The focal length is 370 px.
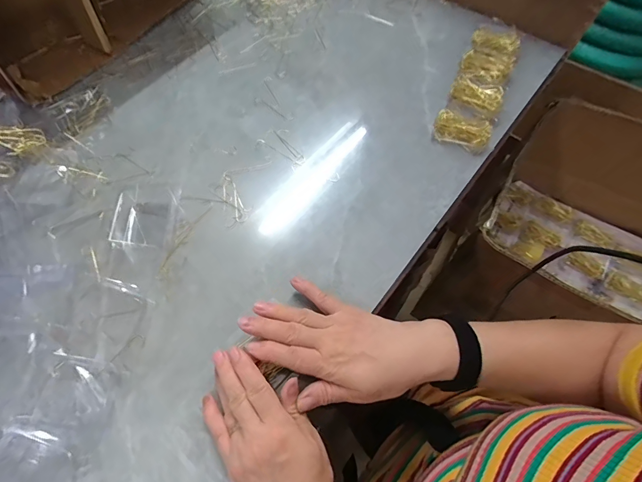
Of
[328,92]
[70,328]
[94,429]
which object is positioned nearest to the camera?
[94,429]

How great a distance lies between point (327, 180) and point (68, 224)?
0.32 meters

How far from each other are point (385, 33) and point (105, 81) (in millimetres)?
455

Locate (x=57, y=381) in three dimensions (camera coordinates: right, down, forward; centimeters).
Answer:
(-25.5, 13.6, 35.5)

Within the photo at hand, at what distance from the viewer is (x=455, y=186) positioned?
0.46 metres

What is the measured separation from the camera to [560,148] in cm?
71.1

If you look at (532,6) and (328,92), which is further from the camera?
(532,6)

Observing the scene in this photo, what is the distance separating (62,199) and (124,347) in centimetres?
21.6

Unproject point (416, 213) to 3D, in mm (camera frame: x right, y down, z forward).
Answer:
(117, -34, 449)

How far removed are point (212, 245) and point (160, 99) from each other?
260mm

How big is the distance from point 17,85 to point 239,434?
0.56 meters

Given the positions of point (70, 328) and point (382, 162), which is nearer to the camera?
point (70, 328)

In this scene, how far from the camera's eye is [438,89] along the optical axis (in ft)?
1.78

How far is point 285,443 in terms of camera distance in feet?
0.97

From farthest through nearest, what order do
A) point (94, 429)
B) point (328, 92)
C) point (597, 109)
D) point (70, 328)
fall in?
point (597, 109) → point (328, 92) → point (70, 328) → point (94, 429)

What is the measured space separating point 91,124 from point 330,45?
380 millimetres

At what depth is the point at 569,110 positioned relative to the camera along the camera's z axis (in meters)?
0.62

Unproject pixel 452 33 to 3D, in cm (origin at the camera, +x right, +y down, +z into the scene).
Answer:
(21.5, -34.0, 60.2)

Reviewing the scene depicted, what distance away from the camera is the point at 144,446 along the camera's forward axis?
331 mm

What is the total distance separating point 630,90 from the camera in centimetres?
102.9

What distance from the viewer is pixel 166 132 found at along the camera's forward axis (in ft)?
1.65

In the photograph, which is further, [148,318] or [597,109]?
[597,109]

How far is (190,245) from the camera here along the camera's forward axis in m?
0.42
